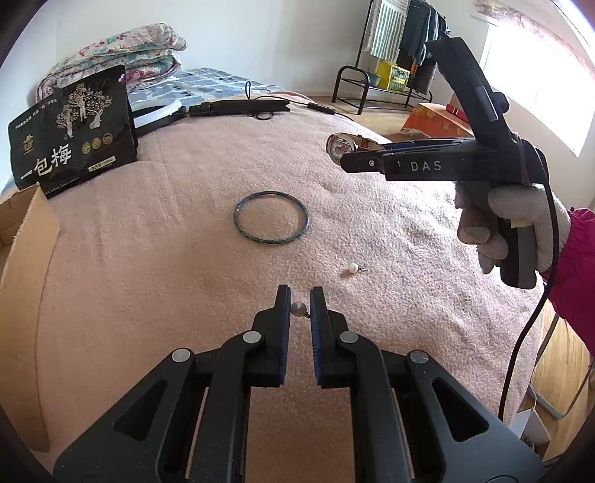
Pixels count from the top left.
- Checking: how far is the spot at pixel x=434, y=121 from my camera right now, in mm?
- Relative to the camera, the spot at pixel x=434, y=121 sits at a depth of 1235 millimetres.
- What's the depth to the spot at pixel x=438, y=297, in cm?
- The camera is separated from the spot at pixel x=438, y=297 by 18 centimetres.
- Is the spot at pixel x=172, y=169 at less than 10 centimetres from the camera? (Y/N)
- N.
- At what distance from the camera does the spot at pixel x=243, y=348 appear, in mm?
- The range from the camera to the spot at pixel x=243, y=348 is 71 millimetres.
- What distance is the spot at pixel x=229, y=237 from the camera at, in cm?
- The distance from the camera to the spot at pixel x=229, y=237 is 19 centimetres.
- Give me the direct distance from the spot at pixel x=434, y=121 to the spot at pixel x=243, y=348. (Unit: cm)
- In the real scene, the spot at pixel x=434, y=121 and the spot at pixel x=243, y=348 are separated by 171 centimetres, point to point.
